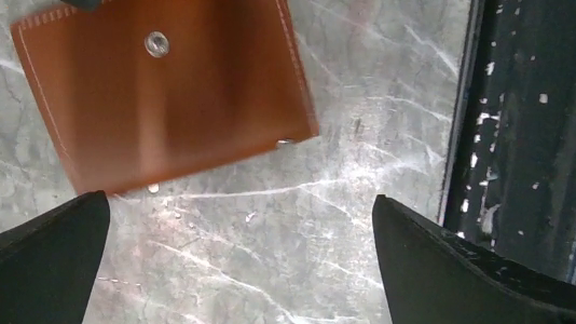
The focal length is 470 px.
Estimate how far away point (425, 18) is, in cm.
19.8
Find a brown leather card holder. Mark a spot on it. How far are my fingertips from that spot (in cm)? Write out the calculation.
Where the fingertips would meet: at (238, 204), depth ≈ 14.9 cm
Brown leather card holder: at (168, 81), depth ≈ 18.5 cm
Forward = object depth - fingertip depth = 18.5 - 14.9 = 3.6 cm
Right of the fingertips ≈ -2.9 cm
Down from the fingertips ≈ -4.4 cm
Total distance = sqrt(forward^2 + right^2 + down^2) = sqrt(3.6^2 + (-2.9)^2 + (-4.4)^2) = 6.4 cm
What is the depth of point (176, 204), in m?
0.211
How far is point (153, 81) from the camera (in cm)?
18.4
